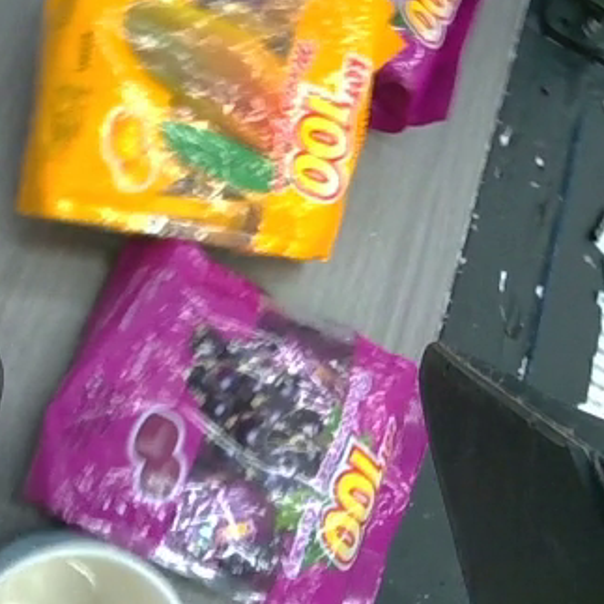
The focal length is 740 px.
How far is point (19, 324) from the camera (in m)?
0.352
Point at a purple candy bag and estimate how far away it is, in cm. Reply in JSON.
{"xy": [223, 460], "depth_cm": 30.4}
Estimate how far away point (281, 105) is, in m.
0.327
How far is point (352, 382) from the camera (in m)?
0.328
